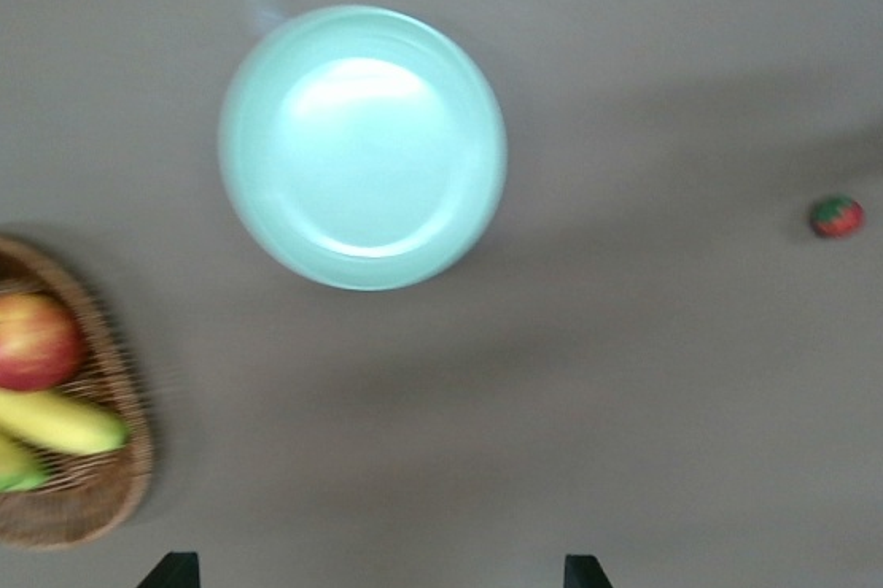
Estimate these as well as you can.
Prompt: Estimate the distance between the camera and the red-yellow apple at (19, 340). I need it in inches. Number only.
Response: 17.7

Prompt: Checking alignment with the red-yellow apple at (19, 340): does the arm go left or right?
Response: left

Prompt: Depth reading at the mint-green plate at (363, 145) (inches)? Number only.
Response: 18.2

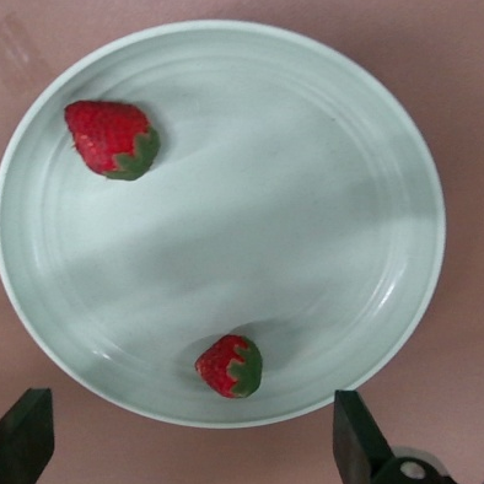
Prompt: Estimate the distance between the camera and the plate at (344, 165). I need it in inches. Number only.
Response: 8.5

Prompt: Checking alignment with the plate at (344, 165): does the arm go left or right?
Response: right

